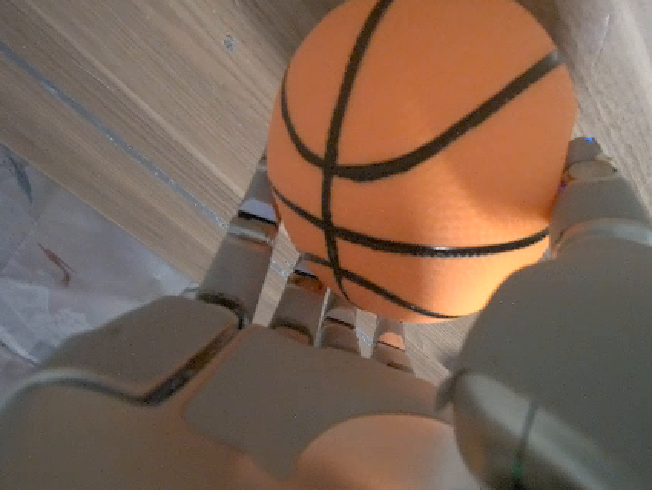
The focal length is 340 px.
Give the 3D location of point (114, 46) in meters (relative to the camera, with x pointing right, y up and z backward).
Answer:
(-0.142, 0.125, -0.271)

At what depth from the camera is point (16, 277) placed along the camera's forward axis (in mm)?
522

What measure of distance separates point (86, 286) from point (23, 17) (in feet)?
1.16

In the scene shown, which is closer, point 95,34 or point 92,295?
point 95,34

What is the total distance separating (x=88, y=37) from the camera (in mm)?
279

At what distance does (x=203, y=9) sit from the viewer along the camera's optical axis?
0.687 feet

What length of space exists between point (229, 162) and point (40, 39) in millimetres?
159

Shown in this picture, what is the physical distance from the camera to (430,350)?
0.39 meters

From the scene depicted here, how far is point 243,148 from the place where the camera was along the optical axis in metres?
0.28

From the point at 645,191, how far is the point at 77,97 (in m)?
0.43

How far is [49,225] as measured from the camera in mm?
555

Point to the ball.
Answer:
[410,142]

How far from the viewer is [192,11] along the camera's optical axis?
214mm

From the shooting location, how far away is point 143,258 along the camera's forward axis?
0.60 metres

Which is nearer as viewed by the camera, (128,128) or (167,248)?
(128,128)

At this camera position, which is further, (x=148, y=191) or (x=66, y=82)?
(x=148, y=191)

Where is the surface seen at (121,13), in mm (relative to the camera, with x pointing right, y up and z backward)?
(-123, 132, -244)

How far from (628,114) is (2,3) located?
41.1 cm
